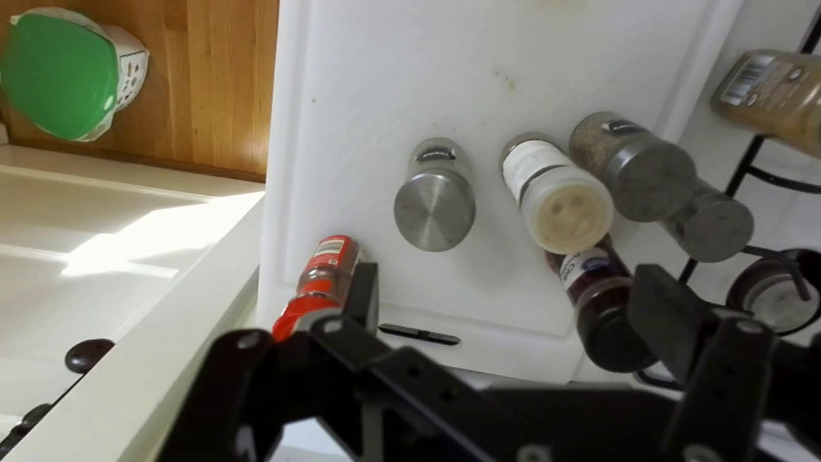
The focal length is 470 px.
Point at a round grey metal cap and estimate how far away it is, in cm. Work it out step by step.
Location: (434, 204)
Edge pixels: (394, 210), (475, 210)
Size in the image = 475 - 394 = 81 px
True size: about 4.4 cm
Depth = focal length * true size / size in the image = 470 * 4.4 / 81 = 25.5 cm
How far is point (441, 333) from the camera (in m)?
0.413
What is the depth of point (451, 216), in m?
0.251
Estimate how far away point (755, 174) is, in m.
0.374
